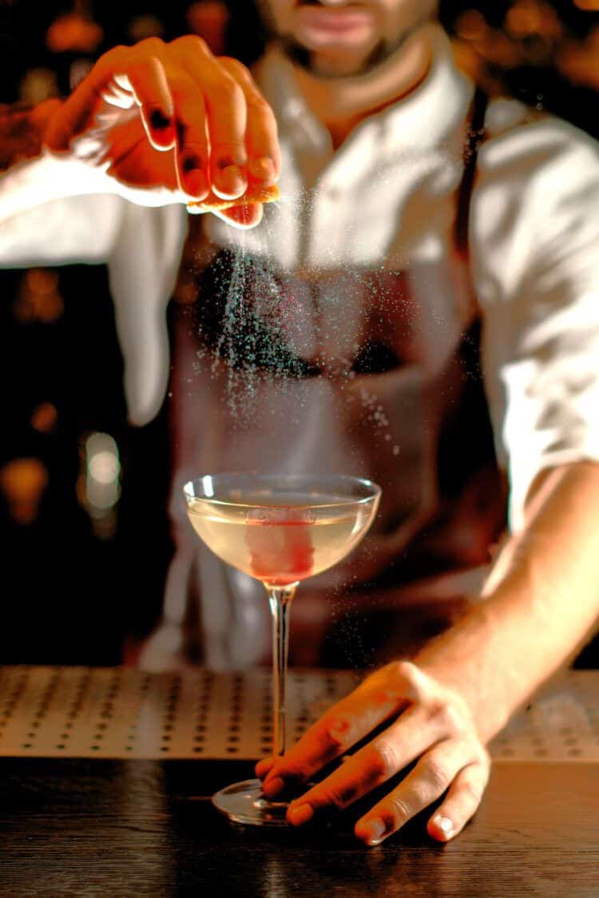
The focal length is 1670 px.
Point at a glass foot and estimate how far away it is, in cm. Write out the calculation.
Position in the image: (250, 805)
Opposite edges: (213, 795), (288, 824)
Apparent span = sqrt((288 - 213)^2 + (824 - 795)^2) = 80 px
Real span ≈ 3.7 cm
Distance from the camera = focal length * real span / apparent span = 1670 * 3.7 / 80 = 77.2 cm
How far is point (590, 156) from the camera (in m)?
1.179
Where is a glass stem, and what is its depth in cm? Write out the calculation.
Position in the image: (280, 660)
Opposite edges: (279, 755), (282, 587)
Apparent span = sqrt((282 - 279)^2 + (755 - 587)^2) = 168 px
Real span ≈ 8.1 cm
Distance from the camera = focal length * real span / apparent span = 1670 * 8.1 / 168 = 80.5 cm
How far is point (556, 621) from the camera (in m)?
1.000
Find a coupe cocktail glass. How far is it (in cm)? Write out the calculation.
Position in the image: (280, 560)
Opposite edges: (251, 821), (288, 474)
Apparent span = sqrt((288 - 251)^2 + (821 - 474)^2) = 349 px
Real span ≈ 16.7 cm
Distance from the camera = focal length * real span / apparent span = 1670 * 16.7 / 349 = 79.9 cm
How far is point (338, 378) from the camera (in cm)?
112.2
